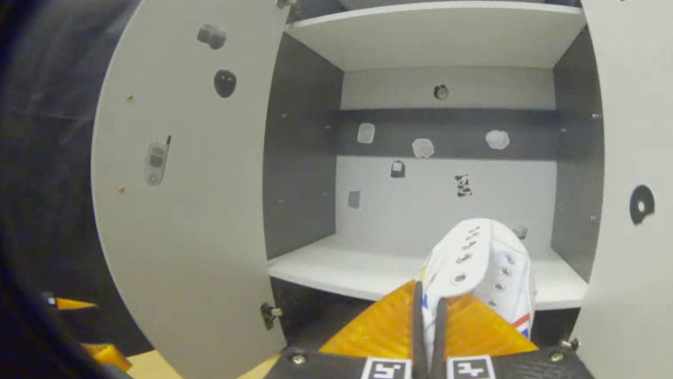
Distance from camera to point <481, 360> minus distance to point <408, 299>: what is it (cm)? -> -6.0cm
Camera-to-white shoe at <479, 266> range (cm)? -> 12.3cm
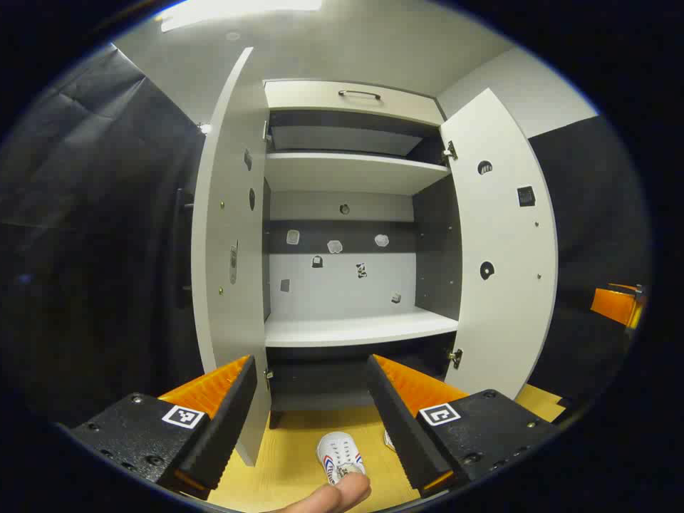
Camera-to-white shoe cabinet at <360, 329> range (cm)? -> 50.0cm
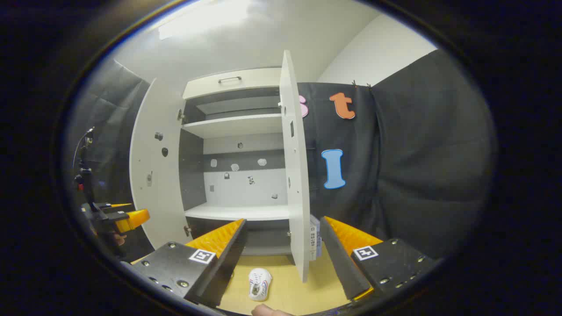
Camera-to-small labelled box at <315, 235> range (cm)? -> 54.9cm
